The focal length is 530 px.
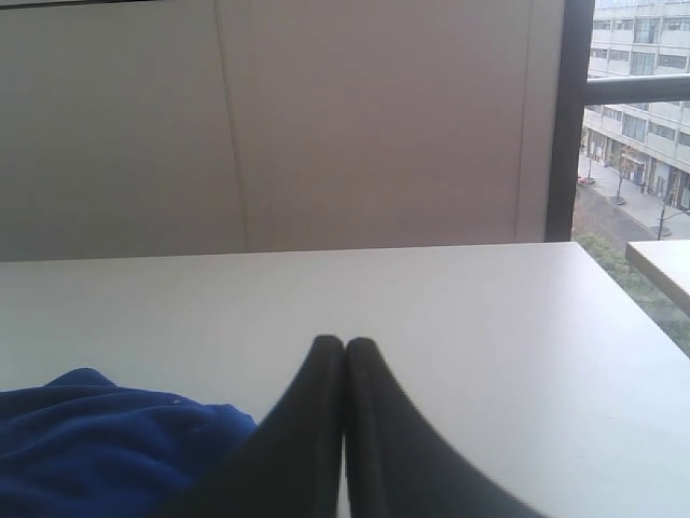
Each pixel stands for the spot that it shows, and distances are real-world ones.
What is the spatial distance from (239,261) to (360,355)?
67.5 cm

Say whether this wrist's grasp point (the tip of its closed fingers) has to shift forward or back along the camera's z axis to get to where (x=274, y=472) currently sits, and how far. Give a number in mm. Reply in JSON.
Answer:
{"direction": "back", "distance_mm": 53}

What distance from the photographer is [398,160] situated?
3.061 feet

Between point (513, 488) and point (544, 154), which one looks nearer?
point (513, 488)

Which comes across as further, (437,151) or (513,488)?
(437,151)

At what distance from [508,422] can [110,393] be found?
0.32 metres

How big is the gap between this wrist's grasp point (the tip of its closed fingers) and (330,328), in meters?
0.45

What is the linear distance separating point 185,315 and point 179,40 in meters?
0.46

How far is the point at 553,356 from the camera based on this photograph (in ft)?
1.63

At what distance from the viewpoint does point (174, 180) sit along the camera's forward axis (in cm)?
91.0

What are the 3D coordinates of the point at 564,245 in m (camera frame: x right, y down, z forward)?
(0.308, 0.013, 0.746)

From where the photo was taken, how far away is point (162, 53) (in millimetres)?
841

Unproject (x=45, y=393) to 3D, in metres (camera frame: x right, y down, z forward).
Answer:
(-0.255, 0.135, 0.459)

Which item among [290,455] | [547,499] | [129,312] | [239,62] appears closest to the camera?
[290,455]

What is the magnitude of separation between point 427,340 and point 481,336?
0.06 m

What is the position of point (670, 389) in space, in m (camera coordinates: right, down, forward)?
(0.269, 0.126, 0.443)

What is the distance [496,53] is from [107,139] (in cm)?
66.0

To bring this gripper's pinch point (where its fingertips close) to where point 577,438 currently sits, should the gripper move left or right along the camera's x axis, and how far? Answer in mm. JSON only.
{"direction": "right", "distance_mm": 172}

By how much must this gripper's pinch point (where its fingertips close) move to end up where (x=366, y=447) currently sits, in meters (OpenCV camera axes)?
(0.004, -0.002, -0.045)

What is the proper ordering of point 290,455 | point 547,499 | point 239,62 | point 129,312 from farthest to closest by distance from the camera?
point 239,62 > point 129,312 > point 547,499 > point 290,455

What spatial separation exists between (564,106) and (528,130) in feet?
0.26

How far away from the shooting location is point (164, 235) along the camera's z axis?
94.4 centimetres

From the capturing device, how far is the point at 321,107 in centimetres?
88.6

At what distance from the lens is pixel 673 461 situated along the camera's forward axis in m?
0.37

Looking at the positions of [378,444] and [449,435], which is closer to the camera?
[378,444]

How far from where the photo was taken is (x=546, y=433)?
0.40 metres

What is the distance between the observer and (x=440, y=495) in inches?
2.48
